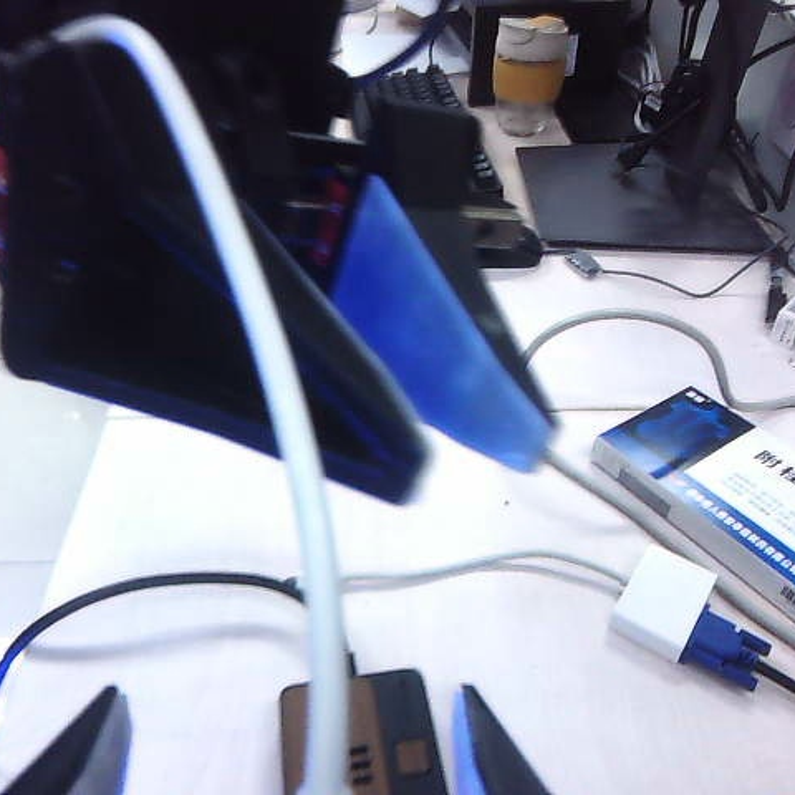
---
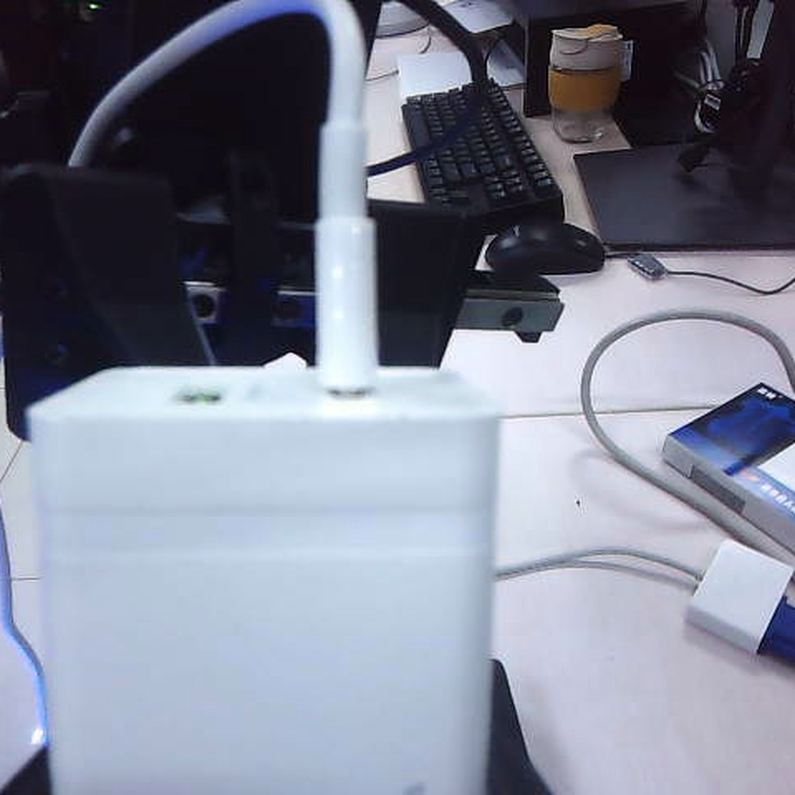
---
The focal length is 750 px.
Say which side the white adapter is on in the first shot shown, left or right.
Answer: right
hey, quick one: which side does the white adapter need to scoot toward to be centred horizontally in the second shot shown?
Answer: right
